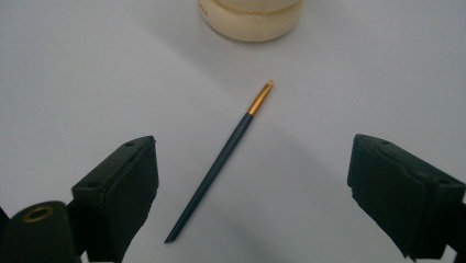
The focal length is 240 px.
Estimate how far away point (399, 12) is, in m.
0.27
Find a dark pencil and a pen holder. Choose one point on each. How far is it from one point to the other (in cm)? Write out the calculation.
Dark pencil: pixel (235, 137), depth ≈ 18.5 cm
Pen holder: pixel (251, 20), depth ≈ 20.3 cm
Difference across the image ≈ 10.0 cm
Depth difference = 20.3 - 18.5 = 1.8 cm
Total distance = √(difference across the image² + depth difference²) = √(10.0² + 1.8²) = 10.2 cm
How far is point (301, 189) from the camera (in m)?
0.18
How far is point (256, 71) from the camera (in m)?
0.22
